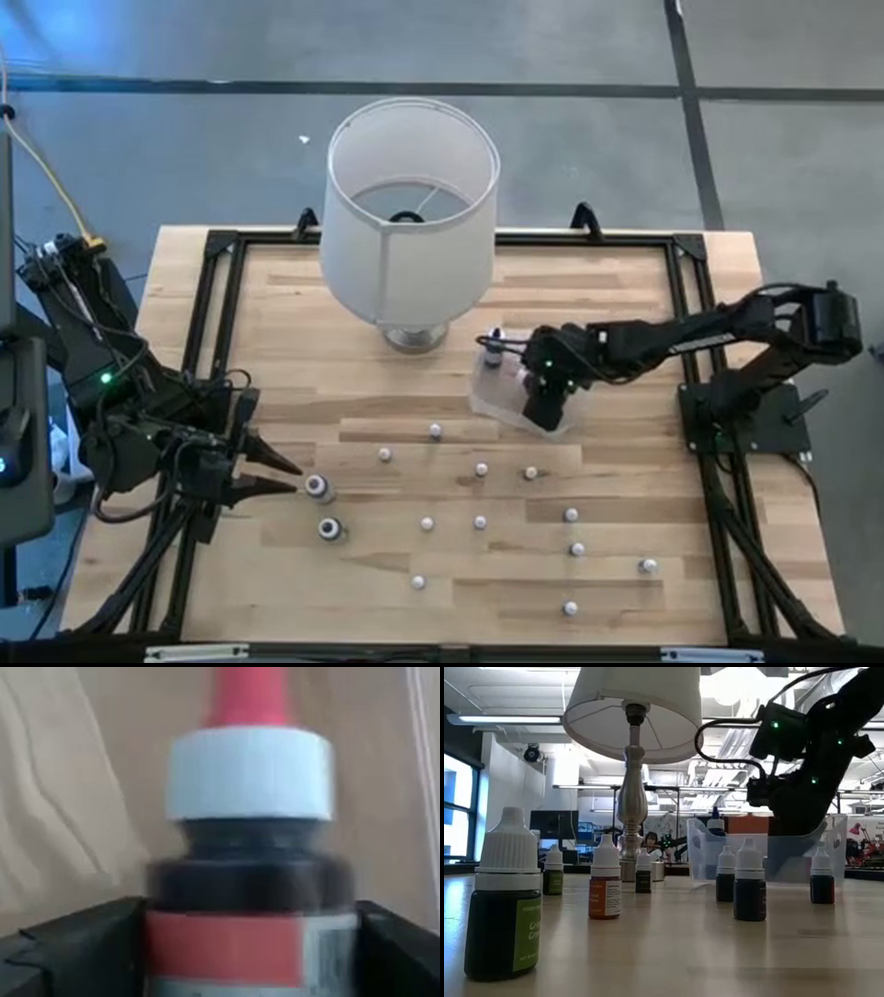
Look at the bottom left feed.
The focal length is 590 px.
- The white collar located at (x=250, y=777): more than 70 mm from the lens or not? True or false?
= True
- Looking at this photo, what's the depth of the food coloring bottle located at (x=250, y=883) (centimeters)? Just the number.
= 8.6
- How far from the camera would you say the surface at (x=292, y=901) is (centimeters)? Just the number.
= 8.6
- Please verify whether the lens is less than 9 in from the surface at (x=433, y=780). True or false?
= True
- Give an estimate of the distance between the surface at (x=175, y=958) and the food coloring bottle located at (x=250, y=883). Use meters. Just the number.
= 0.016
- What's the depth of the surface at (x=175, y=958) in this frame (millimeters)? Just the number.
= 89
